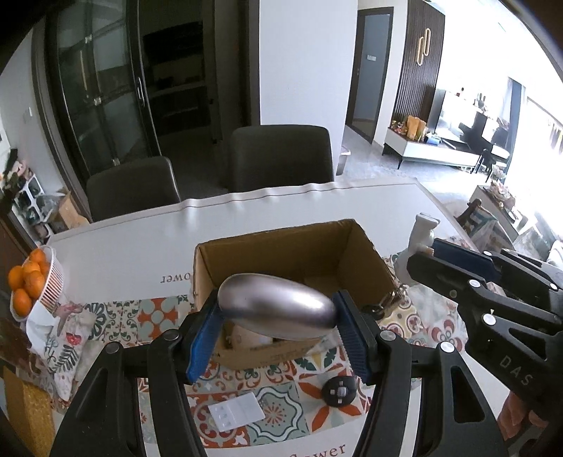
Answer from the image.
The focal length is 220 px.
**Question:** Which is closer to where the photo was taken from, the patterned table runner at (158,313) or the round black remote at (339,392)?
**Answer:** Pretty sure it's the round black remote.

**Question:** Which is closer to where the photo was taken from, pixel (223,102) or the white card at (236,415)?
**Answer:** Pretty sure it's the white card at (236,415).

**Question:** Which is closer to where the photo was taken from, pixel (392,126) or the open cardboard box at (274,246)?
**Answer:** Pretty sure it's the open cardboard box at (274,246).

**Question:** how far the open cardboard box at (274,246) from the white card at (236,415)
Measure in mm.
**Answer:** approx 266 mm

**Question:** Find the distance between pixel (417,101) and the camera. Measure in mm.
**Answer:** Looks like 1892 mm.

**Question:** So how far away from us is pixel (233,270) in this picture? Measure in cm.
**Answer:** Somewhere near 32.9 cm.

